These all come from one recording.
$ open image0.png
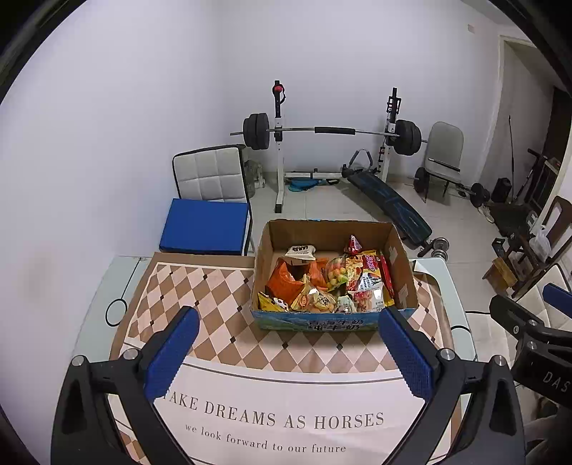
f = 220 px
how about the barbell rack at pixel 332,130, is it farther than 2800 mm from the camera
no
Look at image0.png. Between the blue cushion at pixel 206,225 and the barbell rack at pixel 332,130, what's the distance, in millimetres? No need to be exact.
approx. 1254 mm
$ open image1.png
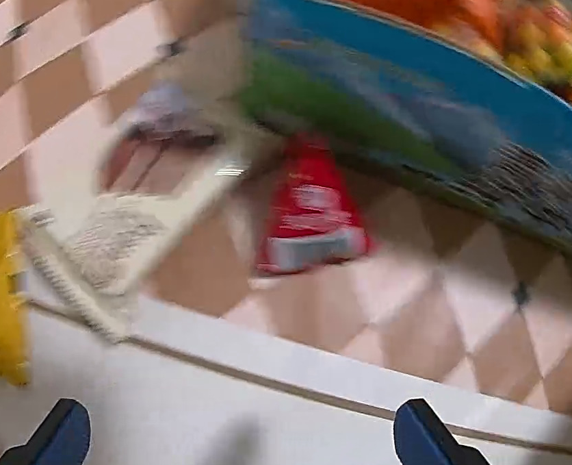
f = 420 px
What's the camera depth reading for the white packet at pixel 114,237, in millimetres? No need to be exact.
approx. 169 mm
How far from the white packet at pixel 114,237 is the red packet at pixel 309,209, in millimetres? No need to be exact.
approx. 84 mm
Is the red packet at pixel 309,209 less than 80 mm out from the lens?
no
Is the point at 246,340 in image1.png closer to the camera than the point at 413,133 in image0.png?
yes
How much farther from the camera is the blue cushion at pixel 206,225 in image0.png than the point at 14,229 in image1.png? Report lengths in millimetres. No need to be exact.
867 mm
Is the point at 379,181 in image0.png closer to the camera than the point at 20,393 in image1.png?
no
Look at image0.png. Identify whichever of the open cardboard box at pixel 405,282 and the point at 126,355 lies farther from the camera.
the open cardboard box at pixel 405,282
